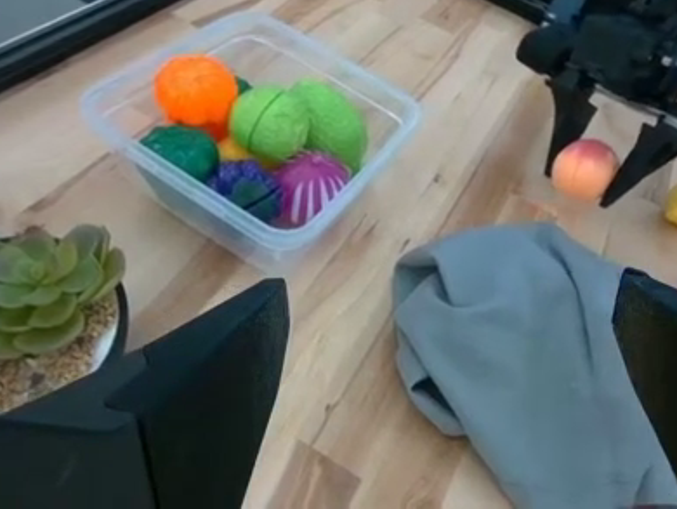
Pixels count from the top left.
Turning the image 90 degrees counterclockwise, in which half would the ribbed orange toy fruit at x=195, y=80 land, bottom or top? bottom
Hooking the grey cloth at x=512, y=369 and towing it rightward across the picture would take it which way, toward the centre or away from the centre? away from the centre
